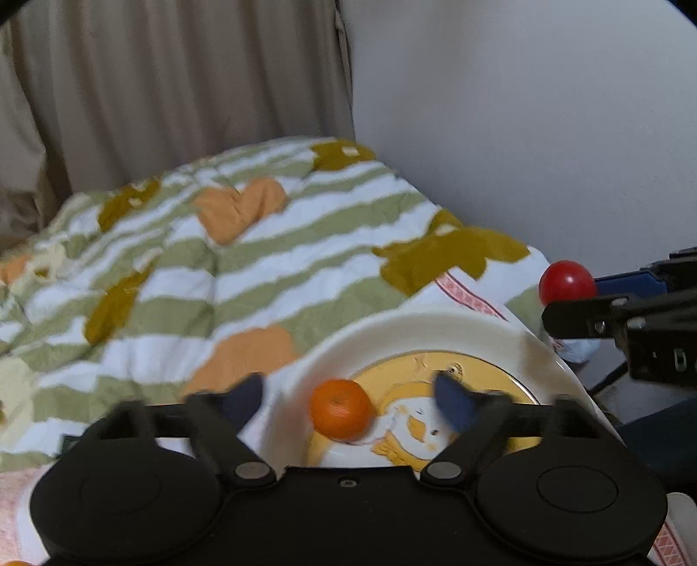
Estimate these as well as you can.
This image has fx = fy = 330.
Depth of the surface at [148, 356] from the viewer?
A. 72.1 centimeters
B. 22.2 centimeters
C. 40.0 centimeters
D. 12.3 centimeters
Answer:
C.
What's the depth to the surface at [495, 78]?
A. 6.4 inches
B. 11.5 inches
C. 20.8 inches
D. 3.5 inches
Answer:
C.
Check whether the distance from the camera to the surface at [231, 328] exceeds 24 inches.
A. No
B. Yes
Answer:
A.
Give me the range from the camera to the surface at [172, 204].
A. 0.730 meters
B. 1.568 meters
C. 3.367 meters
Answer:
A.
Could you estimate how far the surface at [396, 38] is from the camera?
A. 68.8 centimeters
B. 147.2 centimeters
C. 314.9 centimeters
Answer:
A.
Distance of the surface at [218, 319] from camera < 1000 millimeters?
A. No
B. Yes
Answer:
B.
